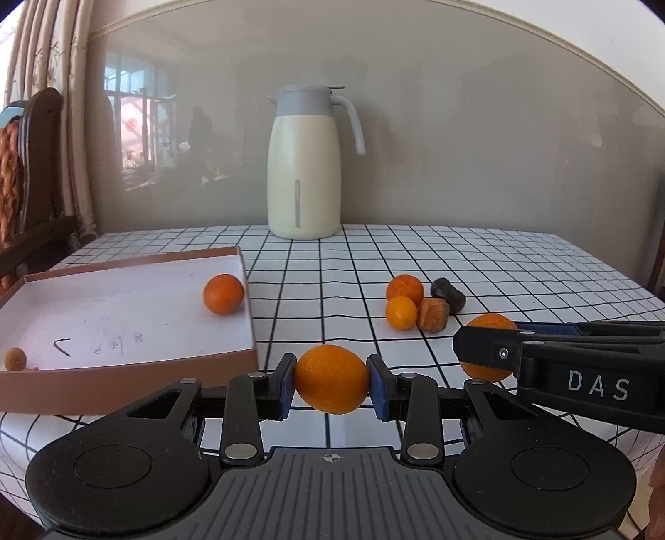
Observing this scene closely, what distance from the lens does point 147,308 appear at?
30.3cm

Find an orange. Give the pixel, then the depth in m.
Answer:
[331, 379], 0.126 m

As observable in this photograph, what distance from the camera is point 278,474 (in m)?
0.054

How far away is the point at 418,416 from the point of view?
0.248 feet

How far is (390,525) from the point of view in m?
0.041

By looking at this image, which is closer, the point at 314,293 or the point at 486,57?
the point at 314,293

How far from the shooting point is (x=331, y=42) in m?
0.492

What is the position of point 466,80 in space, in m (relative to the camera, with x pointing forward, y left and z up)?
(0.525, -0.294, 0.455)

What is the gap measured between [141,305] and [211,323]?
0.104 metres

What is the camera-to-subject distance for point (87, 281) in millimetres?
307

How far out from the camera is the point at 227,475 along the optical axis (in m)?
0.053

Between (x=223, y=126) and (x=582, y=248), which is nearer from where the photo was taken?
(x=223, y=126)

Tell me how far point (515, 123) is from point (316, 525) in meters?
0.802

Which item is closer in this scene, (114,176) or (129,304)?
(129,304)

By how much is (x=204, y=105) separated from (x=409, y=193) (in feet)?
1.582

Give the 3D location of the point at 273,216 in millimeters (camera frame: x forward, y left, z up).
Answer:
(530, 104, 125)

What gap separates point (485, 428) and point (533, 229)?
79.9 centimetres

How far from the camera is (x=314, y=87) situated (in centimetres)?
43.2
